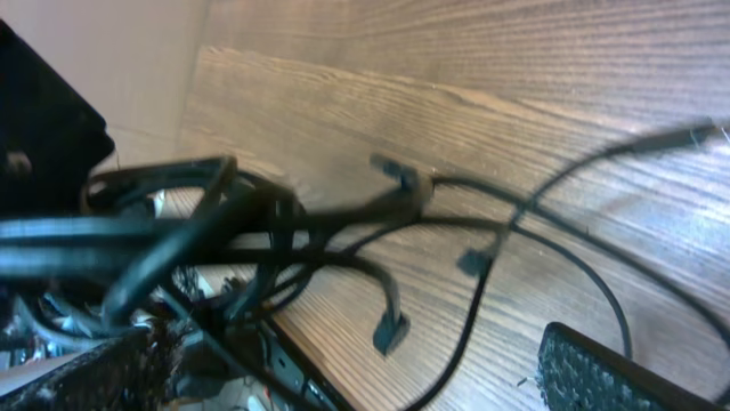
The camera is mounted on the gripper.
the surface at <680, 283> depth from viewpoint (cm): 23.8
closest to lens, the surface at <680, 138> or the surface at <561, 35>: surface at <680, 138>
nearest pick (the surface at <674, 131>, the surface at <487, 193>): surface at <674, 131>
closer to viewer the surface at <673, 259> vs the surface at <489, 146>: surface at <673, 259>
the surface at <673, 259>–the surface at <561, 35> distance (cm): 19.0
